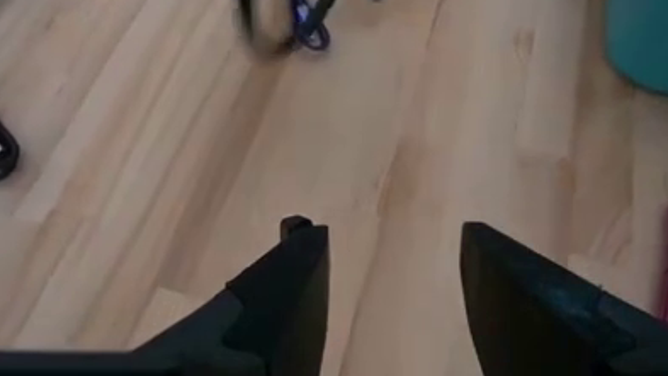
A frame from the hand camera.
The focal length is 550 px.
How far does the camera sit from the spot at pixel (502, 218) in centimeters? No need to be exact. -> ~42 cm.
How far does the camera sit from the spot at pixel (128, 186) in centimeters? No need to be exact. -> ~42 cm.
How far does the camera sit from the spot at pixel (198, 233) in centimeters? No need to be exact. -> ~40 cm.
How far does the camera sit from the spot at pixel (39, 218) in centimeters? No need to be exact. -> ~40 cm.
How far does the camera sit from the spot at pixel (361, 315) in centimeters? No need to be exact. -> ~38 cm.
